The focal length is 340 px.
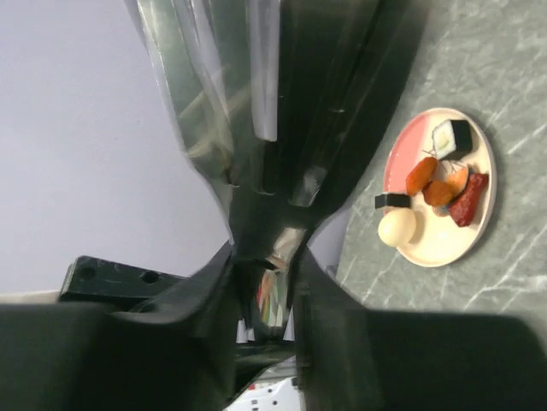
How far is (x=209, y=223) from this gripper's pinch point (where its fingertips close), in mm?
553

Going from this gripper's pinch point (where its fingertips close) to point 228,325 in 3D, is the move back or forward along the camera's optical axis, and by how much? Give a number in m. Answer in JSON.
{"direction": "back", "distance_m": 0.063}

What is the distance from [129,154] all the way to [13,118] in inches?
7.77

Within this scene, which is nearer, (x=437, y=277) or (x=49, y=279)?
(x=437, y=277)

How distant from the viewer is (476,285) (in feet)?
1.245

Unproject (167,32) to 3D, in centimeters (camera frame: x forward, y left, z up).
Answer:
(7.2, 2.4, 3.7)

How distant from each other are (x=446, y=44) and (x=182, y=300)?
1.626ft

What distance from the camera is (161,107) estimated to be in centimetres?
58.6

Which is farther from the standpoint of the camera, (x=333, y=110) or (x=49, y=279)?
(x=49, y=279)

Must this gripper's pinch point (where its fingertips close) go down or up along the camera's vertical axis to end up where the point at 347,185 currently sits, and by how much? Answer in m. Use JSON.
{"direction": "up", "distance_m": 0.023}

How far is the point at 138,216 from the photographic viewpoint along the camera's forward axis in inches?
26.20

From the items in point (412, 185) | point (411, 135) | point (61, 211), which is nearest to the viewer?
point (412, 185)

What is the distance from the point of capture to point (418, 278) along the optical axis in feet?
1.572

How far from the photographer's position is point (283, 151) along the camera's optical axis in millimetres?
85

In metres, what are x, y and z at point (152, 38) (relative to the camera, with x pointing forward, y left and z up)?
(0.074, 0.028, 0.037)

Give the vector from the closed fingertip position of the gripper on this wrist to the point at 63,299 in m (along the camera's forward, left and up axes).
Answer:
(0.028, 0.110, -0.032)

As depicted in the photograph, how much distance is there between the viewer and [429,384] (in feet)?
0.096

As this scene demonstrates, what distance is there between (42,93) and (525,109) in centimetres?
69.4

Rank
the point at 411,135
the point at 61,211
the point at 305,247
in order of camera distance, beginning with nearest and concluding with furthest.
the point at 305,247
the point at 411,135
the point at 61,211

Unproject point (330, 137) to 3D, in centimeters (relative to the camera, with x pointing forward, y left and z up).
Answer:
(8.2, -1.2, 1.6)

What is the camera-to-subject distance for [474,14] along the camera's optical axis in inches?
15.68

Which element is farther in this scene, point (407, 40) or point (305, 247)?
point (305, 247)

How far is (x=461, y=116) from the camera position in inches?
15.54

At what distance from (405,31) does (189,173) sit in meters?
0.606

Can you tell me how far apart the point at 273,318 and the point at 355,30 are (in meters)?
0.110

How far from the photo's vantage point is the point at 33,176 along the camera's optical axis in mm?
617

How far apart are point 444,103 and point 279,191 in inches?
16.94
